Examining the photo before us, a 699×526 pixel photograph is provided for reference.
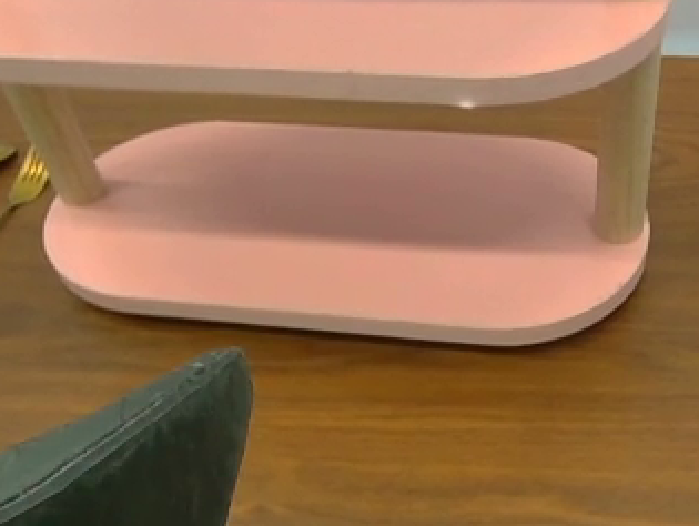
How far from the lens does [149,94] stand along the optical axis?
768 millimetres

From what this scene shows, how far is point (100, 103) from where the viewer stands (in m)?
0.767

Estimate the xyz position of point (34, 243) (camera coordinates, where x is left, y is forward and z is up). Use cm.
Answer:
(21.4, 64.8, 1.4)

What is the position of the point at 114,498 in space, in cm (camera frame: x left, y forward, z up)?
(2.6, 10.5, -2.7)

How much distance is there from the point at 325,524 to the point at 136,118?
415 mm

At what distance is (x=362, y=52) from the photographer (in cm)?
40.1

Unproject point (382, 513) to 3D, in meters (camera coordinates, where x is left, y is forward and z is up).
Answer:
(-0.018, 0.449, -0.128)

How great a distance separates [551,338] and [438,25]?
0.190m

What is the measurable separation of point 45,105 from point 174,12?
0.156m

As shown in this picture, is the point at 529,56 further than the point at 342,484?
No

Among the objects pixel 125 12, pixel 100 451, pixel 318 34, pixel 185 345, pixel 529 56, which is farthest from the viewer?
pixel 185 345

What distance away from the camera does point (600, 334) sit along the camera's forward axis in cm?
50.6

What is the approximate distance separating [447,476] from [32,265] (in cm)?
33.4

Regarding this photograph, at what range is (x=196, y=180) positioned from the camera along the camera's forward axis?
24.55 inches

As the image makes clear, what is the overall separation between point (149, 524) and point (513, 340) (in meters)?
0.394

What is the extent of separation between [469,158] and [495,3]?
0.626 feet

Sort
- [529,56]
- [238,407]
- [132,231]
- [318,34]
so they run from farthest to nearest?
1. [132,231]
2. [318,34]
3. [529,56]
4. [238,407]

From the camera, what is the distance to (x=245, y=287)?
0.541m

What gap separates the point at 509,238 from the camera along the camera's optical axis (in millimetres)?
535

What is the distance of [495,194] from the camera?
565mm

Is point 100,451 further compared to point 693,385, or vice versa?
point 693,385

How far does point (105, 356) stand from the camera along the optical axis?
22.04 inches

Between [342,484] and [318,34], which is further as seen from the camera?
[342,484]
